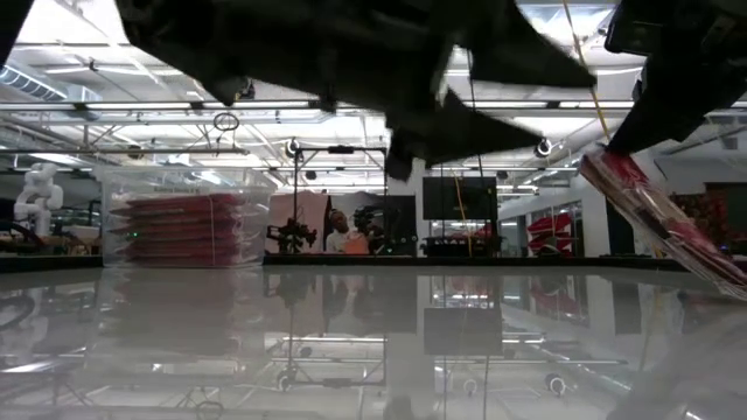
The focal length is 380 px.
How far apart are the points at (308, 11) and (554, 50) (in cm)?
13.2
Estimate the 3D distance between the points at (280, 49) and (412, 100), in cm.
8.9
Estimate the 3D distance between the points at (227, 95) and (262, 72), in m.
0.029
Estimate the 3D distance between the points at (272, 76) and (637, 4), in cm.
29.3
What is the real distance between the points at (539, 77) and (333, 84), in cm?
11.0
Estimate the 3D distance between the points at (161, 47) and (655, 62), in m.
0.348
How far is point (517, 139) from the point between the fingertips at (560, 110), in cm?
3.2
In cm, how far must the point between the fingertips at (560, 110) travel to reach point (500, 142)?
4.1
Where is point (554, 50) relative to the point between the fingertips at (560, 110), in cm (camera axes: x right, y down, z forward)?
-2.1, -2.1, -3.6
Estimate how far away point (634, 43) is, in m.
0.337
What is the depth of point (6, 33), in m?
0.360
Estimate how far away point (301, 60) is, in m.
0.215
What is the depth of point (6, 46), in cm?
36.5
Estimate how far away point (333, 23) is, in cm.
20.6
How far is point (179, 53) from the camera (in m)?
0.242
